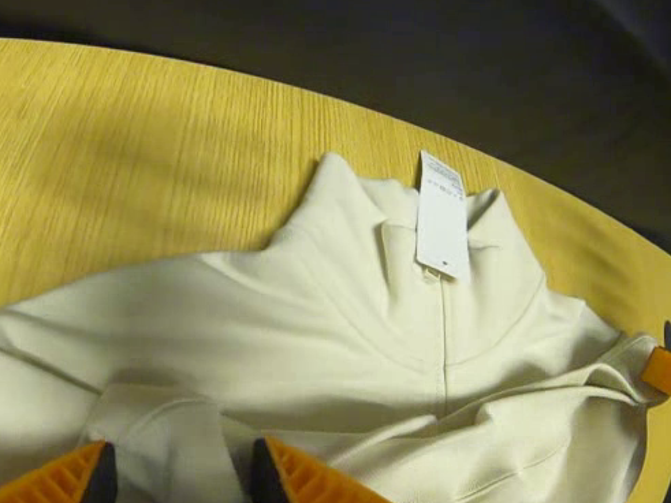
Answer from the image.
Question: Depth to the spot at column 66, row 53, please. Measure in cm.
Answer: 18.0 cm

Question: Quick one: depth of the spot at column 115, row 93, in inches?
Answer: 7.3 in

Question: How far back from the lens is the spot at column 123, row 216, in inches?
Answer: 6.6 in

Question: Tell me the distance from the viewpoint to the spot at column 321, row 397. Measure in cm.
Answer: 17.1 cm

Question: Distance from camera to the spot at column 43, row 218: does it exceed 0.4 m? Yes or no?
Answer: No

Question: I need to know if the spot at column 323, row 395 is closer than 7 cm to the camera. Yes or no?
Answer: No

